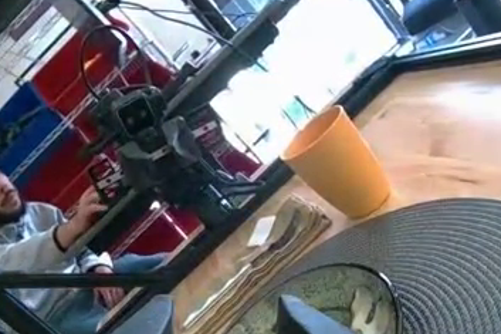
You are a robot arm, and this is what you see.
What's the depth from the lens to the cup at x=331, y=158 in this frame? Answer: 44.8 centimeters.
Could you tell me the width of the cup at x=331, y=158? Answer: 6.6 centimeters.
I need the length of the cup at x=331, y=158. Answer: 11.9 centimeters.
